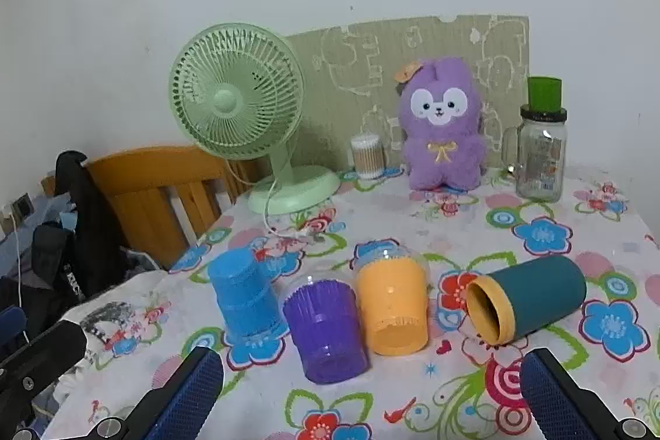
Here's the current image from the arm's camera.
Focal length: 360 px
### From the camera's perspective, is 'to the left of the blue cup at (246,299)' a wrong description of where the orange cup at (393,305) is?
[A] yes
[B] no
A

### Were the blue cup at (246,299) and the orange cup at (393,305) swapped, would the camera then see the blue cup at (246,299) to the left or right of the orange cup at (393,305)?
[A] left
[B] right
B

